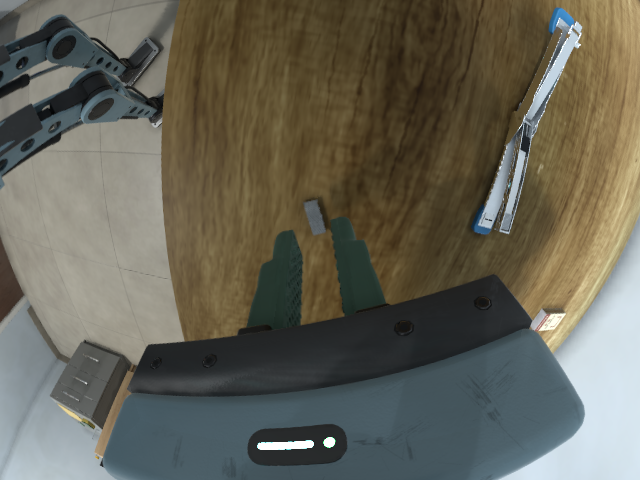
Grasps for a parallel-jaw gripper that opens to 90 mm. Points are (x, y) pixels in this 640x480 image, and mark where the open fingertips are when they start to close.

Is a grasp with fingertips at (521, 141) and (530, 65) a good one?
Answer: No

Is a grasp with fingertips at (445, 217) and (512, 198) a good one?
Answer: No

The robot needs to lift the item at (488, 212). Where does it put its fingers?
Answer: [[502, 76], [546, 127]]

